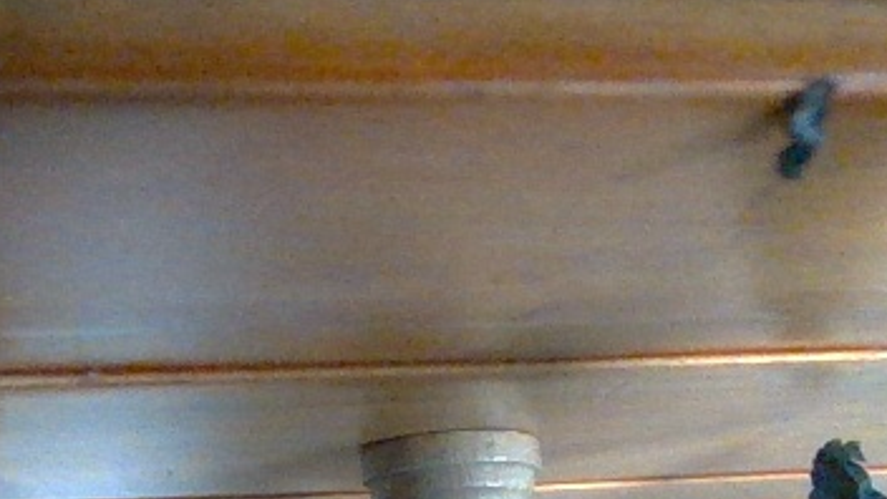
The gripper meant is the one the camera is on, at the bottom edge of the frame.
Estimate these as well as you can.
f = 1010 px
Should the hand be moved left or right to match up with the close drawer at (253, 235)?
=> Left, no doubt.
